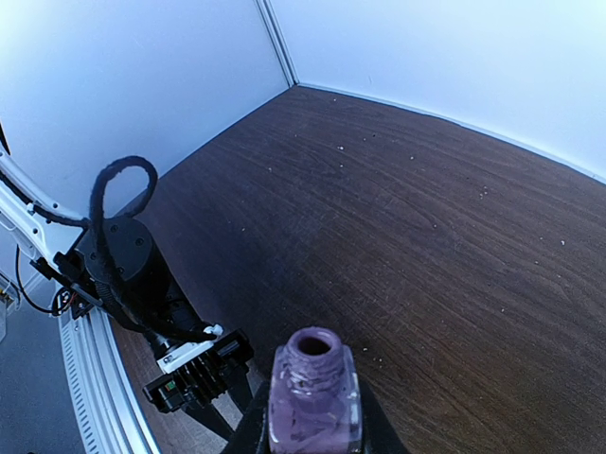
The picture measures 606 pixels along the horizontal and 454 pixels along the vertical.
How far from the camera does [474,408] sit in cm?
25.0

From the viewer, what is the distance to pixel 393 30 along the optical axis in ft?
1.774

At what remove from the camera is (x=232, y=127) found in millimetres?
806

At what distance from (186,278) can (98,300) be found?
0.222 m

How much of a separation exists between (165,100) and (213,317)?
23.16 inches

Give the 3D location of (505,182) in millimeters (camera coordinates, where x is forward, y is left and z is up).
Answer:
(423, -300, 65)

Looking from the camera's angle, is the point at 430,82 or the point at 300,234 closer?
the point at 300,234

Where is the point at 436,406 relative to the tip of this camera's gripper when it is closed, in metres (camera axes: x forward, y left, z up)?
(0.173, -0.125, -0.124)

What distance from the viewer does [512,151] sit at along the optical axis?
46.0cm

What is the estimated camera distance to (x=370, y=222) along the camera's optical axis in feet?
1.474

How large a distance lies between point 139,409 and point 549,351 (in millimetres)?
504

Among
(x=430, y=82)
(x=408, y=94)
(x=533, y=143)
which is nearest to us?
(x=533, y=143)

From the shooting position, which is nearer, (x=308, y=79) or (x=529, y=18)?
(x=529, y=18)

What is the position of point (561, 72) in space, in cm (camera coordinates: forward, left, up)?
(33.9, -38.2, 22.9)

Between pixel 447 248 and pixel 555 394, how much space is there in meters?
0.224

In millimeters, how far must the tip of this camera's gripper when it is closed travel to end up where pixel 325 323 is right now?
283

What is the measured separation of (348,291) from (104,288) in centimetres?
27.6

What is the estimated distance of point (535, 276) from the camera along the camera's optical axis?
1.031 feet

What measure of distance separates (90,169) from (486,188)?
2.779 ft

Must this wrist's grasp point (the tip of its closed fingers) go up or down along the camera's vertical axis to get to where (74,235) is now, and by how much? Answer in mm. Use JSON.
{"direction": "up", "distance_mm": 44}

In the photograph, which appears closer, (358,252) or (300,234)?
(358,252)

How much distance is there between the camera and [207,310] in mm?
428

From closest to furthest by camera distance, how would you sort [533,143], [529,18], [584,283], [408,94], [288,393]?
[288,393]
[584,283]
[529,18]
[533,143]
[408,94]

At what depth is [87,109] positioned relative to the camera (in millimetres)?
603

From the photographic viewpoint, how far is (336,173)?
0.544m

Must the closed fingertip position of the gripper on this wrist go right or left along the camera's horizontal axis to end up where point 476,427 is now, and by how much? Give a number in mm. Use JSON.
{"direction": "right", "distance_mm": 161}

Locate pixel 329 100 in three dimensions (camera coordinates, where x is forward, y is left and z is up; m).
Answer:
(0.747, -0.052, 0.304)
